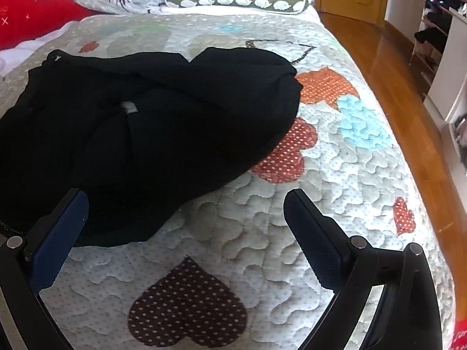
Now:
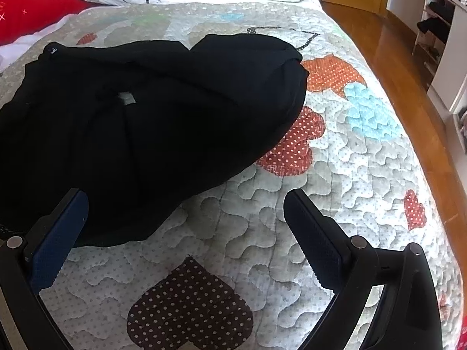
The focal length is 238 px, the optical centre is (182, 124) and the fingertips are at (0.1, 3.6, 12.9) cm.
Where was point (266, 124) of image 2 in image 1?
[260, 134]
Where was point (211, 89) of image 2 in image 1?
[210, 100]
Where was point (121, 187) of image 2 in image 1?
[123, 191]
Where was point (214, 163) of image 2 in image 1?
[211, 170]
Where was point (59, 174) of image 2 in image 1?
[63, 177]
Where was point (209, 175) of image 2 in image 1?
[207, 181]
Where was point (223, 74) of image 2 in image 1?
[221, 87]
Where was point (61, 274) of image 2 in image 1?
[64, 273]
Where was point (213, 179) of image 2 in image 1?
[210, 185]
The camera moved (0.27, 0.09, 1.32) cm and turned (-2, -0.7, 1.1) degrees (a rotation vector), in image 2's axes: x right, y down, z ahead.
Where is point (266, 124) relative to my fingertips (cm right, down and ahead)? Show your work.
In image 1: (260, 134)
Lens distortion: small
Without the rotation = (260, 134) rotated by (2, 0.7, -1.1) degrees = (263, 124)
Parallax in x = 263 − 266 = -3 px, too small to triangulate
Estimated depth ≈ 18.0 cm
Right of the camera ≈ 6.7 cm
Down from the camera ≈ 0.1 cm
From the fingertips = (right, down, depth) − fingertips = (6.7, 0.1, 18.0) − (0.1, 3.6, 12.9) = (6.6, -3.5, 5.1) cm
Between the fingers? no
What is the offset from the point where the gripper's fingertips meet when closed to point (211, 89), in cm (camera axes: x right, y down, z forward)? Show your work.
In image 1: (210, 100)
Lens distortion: small
Without the rotation = (210, 100) rotated by (2, 0.7, -1.1) degrees = (213, 91)
Parallax in x = 213 − 211 = 2 px, too small to triangulate
Estimated depth ≈ 21.0 cm
Right of the camera = (x − centre x) × depth ÷ focal length = (211 − 182) × 21.0 ÷ 238 = 2.6 cm
Down from the camera = (y − centre y) × depth ÷ focal length = (89 − 124) × 21.0 ÷ 238 = -3.1 cm
From the fingertips = (right, down, depth) − fingertips = (2.6, -3.1, 21.0) − (0.1, 3.6, 12.9) = (2.5, -6.7, 8.1) cm
Between the fingers? no
